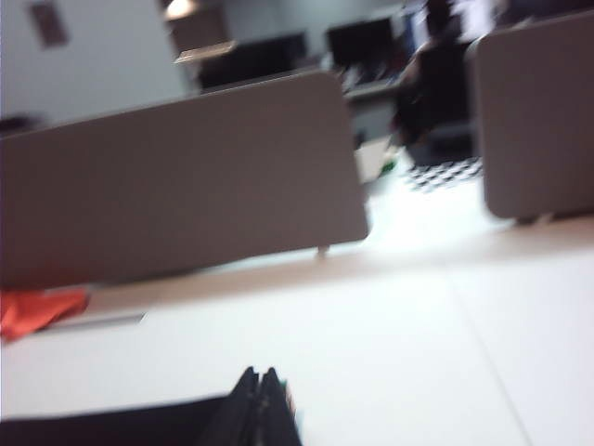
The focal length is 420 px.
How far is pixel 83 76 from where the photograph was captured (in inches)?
95.05

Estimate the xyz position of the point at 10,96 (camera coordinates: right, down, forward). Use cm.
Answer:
(-152.5, -65.6, 220.8)

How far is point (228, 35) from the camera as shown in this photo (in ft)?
12.12

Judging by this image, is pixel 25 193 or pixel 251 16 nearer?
pixel 25 193

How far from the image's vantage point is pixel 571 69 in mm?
632

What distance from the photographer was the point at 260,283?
2.503 feet

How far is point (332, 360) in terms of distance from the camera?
21.14 inches

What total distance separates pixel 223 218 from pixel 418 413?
0.47 meters

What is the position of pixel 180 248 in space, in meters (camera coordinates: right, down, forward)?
(-0.234, 0.052, 0.810)

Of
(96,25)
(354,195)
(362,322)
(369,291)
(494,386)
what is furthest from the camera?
(96,25)

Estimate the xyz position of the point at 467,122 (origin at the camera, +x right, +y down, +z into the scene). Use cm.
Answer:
(48.8, -29.4, 125.3)

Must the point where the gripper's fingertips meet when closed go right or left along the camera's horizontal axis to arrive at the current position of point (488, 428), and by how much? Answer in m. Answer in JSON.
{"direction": "right", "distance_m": 0.188}

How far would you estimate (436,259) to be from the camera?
0.71 meters

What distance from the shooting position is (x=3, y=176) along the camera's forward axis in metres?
0.77

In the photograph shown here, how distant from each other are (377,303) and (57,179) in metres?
0.60

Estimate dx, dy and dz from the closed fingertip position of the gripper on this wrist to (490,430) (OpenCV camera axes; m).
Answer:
(0.188, 0.162, 0.308)

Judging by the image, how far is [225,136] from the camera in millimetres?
705

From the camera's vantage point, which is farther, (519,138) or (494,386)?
(519,138)

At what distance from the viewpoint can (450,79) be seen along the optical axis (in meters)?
2.49

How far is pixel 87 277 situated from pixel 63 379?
0.917 feet

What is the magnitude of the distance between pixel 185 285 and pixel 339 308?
33.2 cm

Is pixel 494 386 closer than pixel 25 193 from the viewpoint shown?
Yes

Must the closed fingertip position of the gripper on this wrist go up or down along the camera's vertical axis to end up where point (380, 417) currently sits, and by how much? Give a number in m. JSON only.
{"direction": "down", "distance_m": 0.168}

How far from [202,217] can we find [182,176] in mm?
85

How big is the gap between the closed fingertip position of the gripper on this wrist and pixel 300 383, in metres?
0.45

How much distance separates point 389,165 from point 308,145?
567mm

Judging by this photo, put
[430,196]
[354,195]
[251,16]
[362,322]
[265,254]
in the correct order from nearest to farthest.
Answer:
[362,322] → [354,195] → [265,254] → [430,196] → [251,16]
